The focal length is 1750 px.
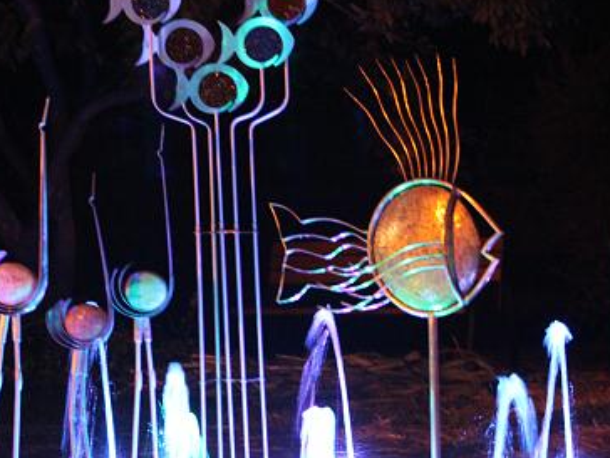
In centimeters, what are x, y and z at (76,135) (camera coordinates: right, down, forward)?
(-269, -110, 2055)

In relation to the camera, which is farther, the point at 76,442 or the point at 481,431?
the point at 481,431

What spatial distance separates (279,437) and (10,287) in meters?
4.89

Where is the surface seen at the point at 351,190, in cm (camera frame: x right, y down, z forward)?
(81, -68, 3099)

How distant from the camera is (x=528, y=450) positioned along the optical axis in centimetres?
1337

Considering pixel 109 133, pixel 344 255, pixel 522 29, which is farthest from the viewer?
pixel 109 133

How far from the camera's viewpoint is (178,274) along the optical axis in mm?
25531

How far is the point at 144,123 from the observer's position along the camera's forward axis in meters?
24.4

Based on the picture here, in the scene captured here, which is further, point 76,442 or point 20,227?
point 20,227

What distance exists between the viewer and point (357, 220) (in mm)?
30060

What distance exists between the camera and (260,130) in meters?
26.2

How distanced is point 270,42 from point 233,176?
98 centimetres

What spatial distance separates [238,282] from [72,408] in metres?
1.79

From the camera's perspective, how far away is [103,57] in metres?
20.4

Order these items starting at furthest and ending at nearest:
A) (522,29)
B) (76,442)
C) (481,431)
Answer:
(522,29) → (481,431) → (76,442)

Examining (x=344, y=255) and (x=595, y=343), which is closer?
(x=344, y=255)

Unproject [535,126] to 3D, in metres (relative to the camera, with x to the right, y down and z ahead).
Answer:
(3.45, -1.53, 26.49)

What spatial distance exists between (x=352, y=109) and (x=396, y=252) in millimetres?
20005

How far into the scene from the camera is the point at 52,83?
2046 cm

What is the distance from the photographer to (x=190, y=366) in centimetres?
2023

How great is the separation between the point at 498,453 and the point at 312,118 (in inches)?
816

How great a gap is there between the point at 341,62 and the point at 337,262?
749 cm

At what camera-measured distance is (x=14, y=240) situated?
20.9 metres
